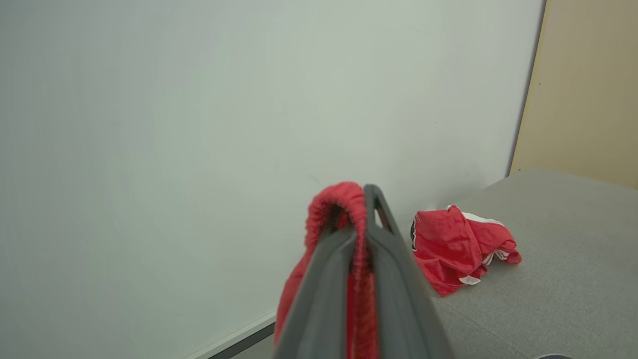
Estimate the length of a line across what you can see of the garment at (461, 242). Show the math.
True size ≈ 14.1 cm
Edges: (446, 209), (479, 280)
Size in the image = √((479 - 446)² + (280 - 209)²) = 78 px
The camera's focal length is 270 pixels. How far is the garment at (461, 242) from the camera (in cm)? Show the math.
Distance = focal length · true size / size in the image = 270 · 14.1 / 78 = 48.8 cm
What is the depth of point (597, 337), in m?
0.386
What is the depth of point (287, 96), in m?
0.612
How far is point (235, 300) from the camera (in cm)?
64.9
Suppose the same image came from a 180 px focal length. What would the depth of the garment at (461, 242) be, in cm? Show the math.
Distance = focal length · true size / size in the image = 180 · 14.1 / 78 = 32.5 cm
